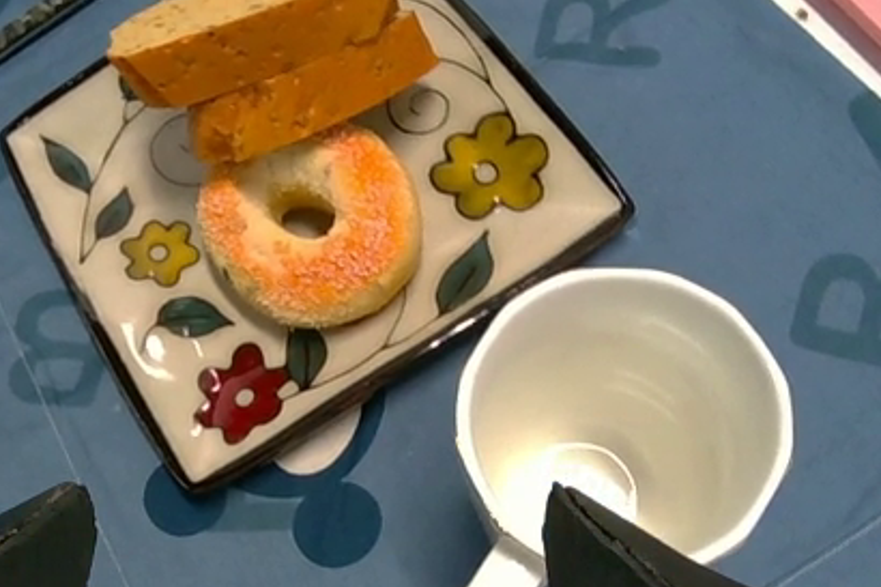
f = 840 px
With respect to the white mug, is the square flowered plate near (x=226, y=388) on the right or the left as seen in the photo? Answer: left
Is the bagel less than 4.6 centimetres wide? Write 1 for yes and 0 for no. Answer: 0
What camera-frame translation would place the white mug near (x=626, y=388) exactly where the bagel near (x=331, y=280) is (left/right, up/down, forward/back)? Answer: left by 9.5 centimetres / up by 4.2 centimetres / forward by 5.0 centimetres
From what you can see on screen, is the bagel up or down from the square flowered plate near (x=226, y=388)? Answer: up
